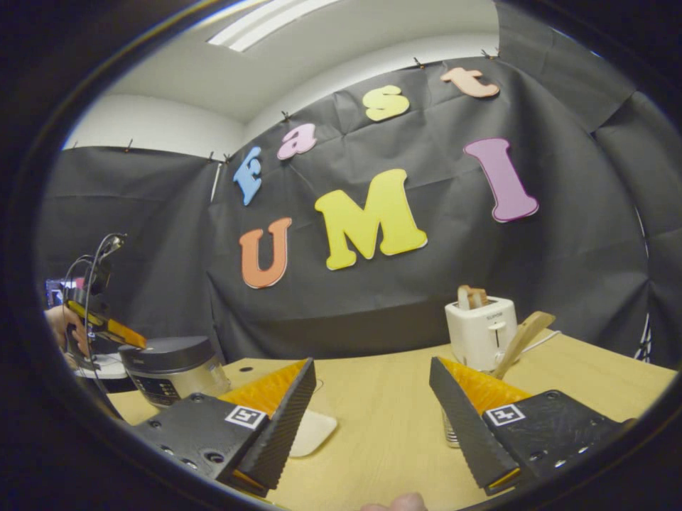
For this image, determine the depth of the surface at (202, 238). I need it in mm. 1185 mm
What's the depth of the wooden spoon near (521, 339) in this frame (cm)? 18.1 cm
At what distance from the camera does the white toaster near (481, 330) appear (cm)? 38.1 cm
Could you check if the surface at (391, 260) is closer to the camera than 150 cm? yes
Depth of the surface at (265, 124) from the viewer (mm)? 1814 mm
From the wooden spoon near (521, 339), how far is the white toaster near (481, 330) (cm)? 22.6 cm
